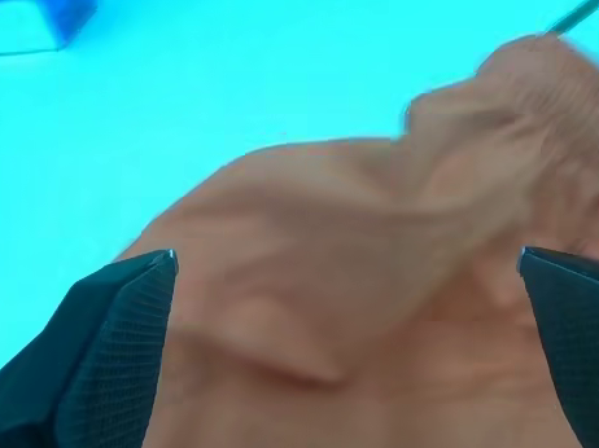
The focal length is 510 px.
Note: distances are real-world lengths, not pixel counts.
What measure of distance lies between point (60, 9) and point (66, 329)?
562mm

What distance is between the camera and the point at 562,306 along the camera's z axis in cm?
8.9

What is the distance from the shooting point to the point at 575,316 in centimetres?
8.4

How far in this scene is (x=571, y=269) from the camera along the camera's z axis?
3.40 inches

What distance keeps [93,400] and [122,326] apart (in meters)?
0.013

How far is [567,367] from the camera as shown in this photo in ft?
0.283

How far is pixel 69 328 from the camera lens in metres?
0.069

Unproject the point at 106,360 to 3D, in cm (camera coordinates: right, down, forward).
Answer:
(-2.6, 1.9, 7.0)

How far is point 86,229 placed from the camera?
1.041 ft

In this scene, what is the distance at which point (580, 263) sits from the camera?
89mm

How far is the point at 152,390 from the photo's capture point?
90 millimetres

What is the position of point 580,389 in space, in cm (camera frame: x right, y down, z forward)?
(4.6, 2.7, 8.3)

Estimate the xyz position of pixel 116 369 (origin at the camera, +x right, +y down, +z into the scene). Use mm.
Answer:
(-26, 21, 72)

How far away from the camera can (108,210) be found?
0.328 meters
